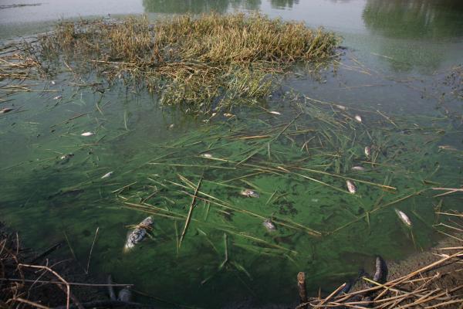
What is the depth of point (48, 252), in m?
2.180
